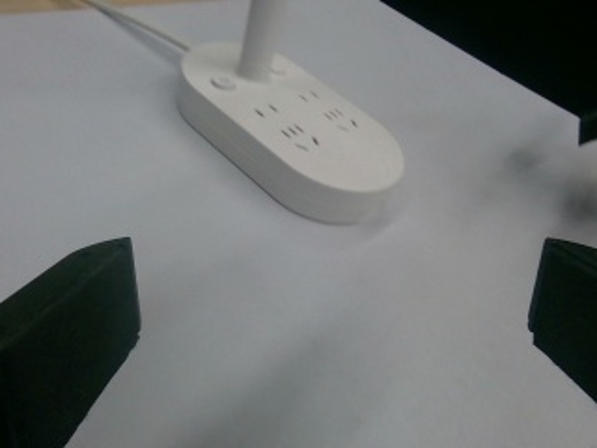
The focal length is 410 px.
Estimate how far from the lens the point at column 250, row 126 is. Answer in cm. From the viewpoint of this photo, the point at column 250, row 126 is 24.9cm away.
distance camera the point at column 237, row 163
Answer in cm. The distance between the lens and the point at column 237, row 163 is 26.1cm.
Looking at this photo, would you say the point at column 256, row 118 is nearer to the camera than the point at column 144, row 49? Yep
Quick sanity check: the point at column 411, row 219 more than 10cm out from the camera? Yep
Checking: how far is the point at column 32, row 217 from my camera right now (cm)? The distance between the lens and the point at column 32, row 217 is 19.9cm.
